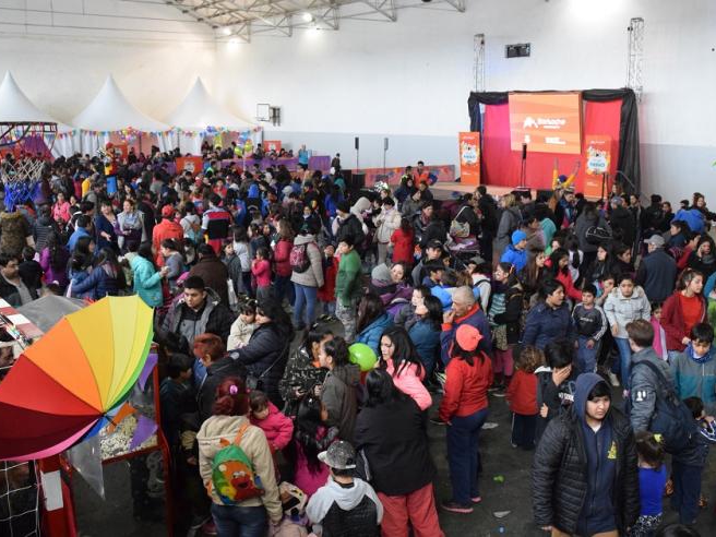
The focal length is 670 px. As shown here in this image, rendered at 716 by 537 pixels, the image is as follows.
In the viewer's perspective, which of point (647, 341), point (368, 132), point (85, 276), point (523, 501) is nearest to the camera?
point (647, 341)

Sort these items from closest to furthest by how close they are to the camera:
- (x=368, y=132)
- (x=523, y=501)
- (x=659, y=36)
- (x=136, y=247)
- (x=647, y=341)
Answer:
(x=647, y=341) → (x=523, y=501) → (x=136, y=247) → (x=659, y=36) → (x=368, y=132)

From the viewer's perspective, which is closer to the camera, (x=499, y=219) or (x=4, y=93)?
(x=499, y=219)

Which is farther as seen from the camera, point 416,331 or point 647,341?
point 416,331

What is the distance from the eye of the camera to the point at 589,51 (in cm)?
1667

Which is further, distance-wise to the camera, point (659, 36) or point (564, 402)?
point (659, 36)

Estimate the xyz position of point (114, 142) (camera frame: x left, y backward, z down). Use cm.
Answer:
(814, -2268, -421)

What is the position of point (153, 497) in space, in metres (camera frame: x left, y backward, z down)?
(1.37, -4.55, 1.54)

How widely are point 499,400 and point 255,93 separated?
2602cm

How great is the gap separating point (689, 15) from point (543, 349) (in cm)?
1269

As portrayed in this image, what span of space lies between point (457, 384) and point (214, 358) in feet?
5.09

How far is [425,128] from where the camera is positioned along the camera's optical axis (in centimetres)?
2169

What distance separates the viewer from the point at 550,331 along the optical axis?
206 inches

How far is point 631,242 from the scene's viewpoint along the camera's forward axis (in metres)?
9.39

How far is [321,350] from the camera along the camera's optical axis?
423 centimetres

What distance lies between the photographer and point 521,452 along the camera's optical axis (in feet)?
17.6

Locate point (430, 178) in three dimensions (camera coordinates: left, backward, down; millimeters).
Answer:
(-2008, -18384, -2488)

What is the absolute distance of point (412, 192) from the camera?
12328 mm

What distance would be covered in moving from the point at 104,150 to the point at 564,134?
46.0 feet

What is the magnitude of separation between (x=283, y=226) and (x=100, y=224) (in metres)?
2.98

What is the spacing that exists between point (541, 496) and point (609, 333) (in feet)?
11.7

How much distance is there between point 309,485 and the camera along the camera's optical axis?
4110 mm

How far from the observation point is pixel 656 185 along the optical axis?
53.0ft
